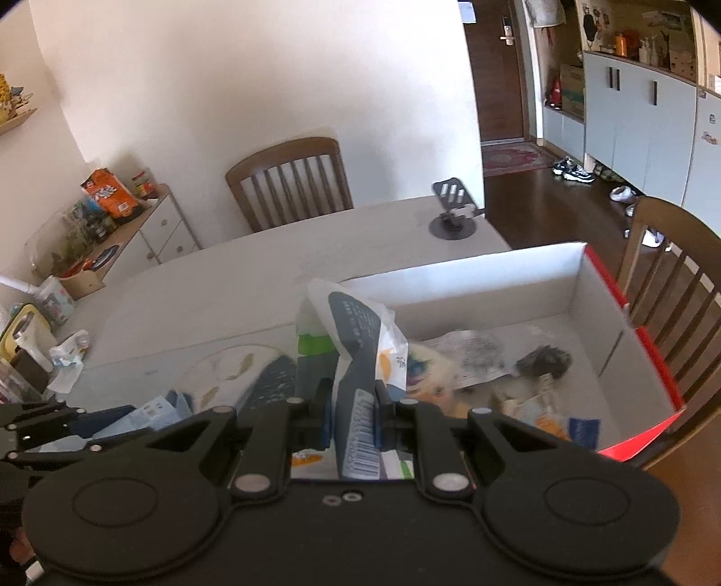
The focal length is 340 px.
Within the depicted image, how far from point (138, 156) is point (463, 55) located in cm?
134.4

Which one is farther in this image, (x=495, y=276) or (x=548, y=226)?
(x=548, y=226)

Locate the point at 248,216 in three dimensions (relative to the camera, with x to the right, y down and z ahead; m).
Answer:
(-0.423, -0.372, 1.278)

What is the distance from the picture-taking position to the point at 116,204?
3.318 feet

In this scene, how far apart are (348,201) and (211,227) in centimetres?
63.0

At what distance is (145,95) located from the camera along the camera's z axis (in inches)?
36.14

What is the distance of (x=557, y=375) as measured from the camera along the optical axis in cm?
29.3

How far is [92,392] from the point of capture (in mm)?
480

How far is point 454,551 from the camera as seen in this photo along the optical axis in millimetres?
40

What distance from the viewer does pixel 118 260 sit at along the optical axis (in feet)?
2.86

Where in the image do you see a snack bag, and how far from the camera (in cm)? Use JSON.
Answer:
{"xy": [361, 343], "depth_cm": 13.2}

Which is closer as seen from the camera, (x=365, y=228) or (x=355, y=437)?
(x=355, y=437)

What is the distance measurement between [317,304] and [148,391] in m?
0.46

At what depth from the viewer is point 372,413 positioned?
118 millimetres

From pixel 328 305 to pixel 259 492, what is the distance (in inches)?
3.68

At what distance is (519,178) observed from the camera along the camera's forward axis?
2.13 meters

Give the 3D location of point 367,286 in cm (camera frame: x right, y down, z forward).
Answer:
(1.5, -2.3, 34.0)

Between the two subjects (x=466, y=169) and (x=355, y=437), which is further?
(x=466, y=169)
